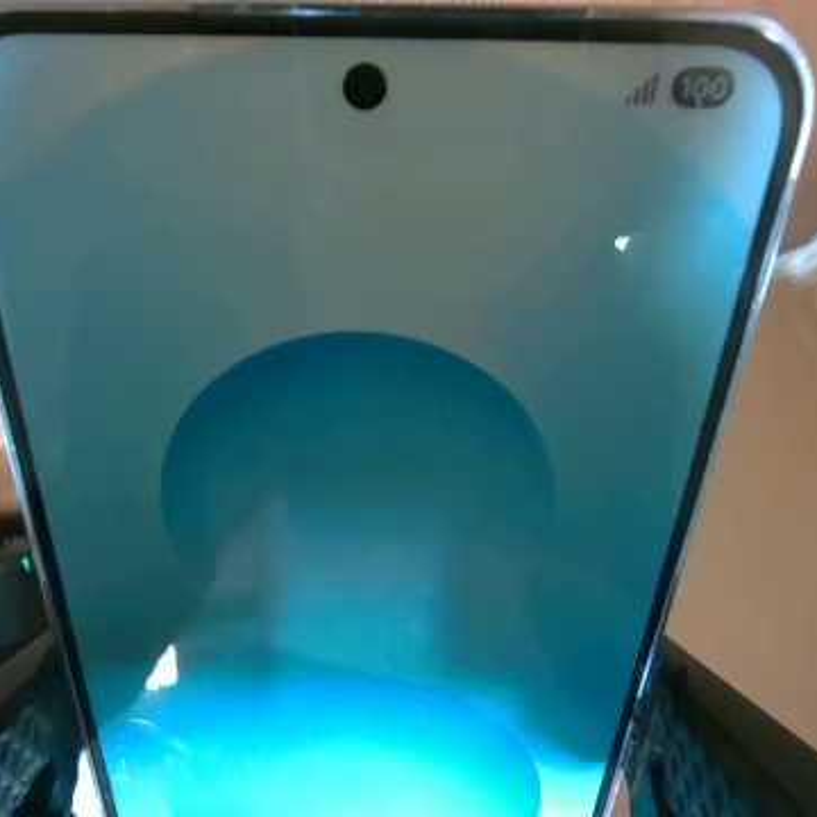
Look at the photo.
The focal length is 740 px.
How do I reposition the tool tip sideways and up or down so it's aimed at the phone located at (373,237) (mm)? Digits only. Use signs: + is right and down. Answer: (+2, -57)
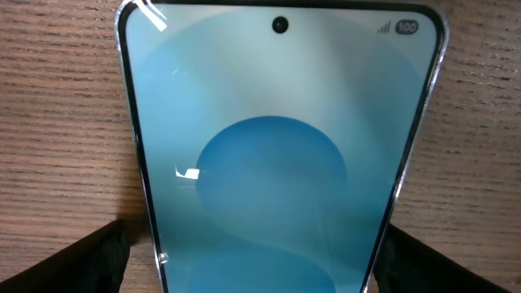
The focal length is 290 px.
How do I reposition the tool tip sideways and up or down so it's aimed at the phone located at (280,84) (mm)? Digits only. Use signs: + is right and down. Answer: (+7, -54)
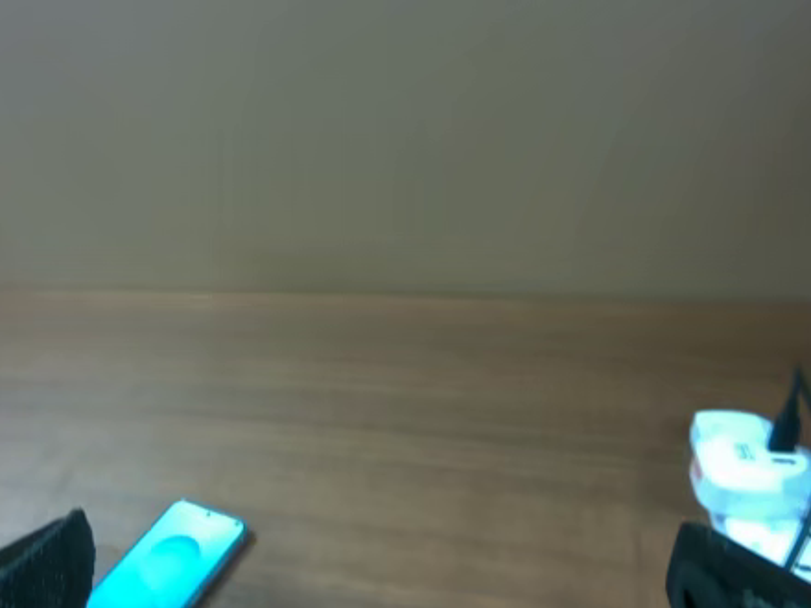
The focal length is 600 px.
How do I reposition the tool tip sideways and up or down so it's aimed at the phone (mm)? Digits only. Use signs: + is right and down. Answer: (-148, +238)
